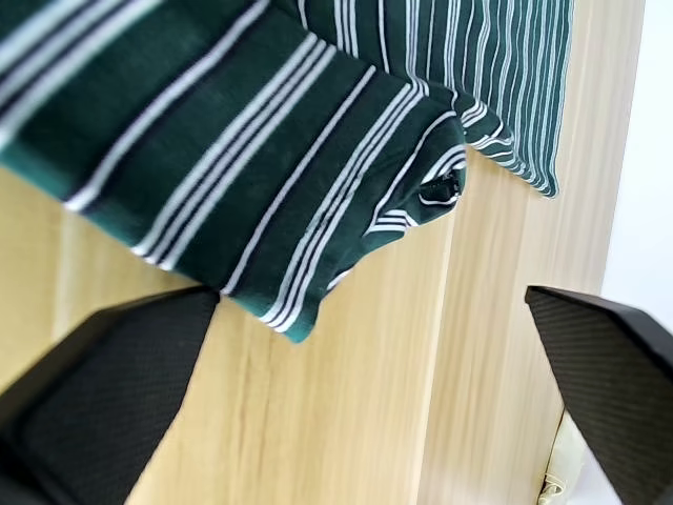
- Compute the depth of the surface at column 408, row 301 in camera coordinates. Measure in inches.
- 7.5 inches.
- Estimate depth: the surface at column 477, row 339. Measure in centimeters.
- 26.3 centimeters.
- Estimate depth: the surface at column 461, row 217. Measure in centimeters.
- 21.5 centimeters.
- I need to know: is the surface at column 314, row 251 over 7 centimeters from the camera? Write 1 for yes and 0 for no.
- 1
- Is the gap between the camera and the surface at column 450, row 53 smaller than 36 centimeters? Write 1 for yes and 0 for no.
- 1
